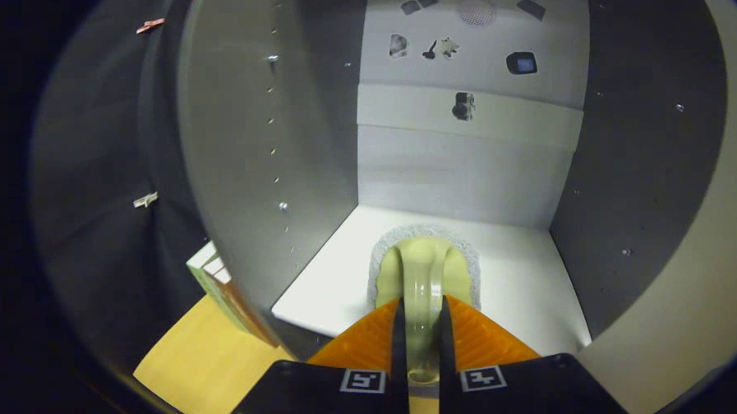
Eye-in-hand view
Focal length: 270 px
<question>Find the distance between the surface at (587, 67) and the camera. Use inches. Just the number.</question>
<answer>9.4</answer>
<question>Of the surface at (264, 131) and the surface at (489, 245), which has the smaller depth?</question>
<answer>surface at (264, 131)</answer>
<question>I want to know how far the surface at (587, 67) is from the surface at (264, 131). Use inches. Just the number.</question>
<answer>17.1</answer>
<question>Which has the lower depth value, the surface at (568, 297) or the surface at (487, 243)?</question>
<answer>surface at (568, 297)</answer>
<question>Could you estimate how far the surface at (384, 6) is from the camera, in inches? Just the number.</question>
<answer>11.8</answer>
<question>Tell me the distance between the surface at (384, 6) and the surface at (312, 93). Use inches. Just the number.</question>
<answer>8.3</answer>
